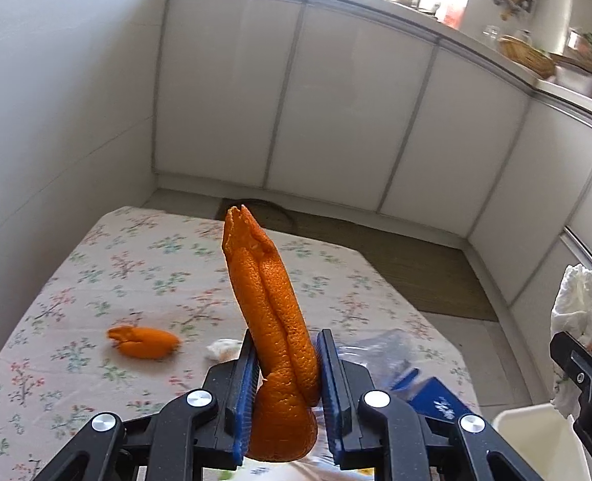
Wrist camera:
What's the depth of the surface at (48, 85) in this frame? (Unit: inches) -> around 15 in
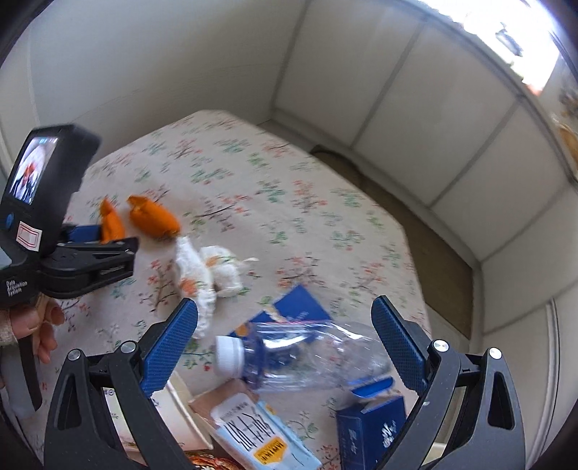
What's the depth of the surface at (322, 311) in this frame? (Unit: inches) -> around 8 in
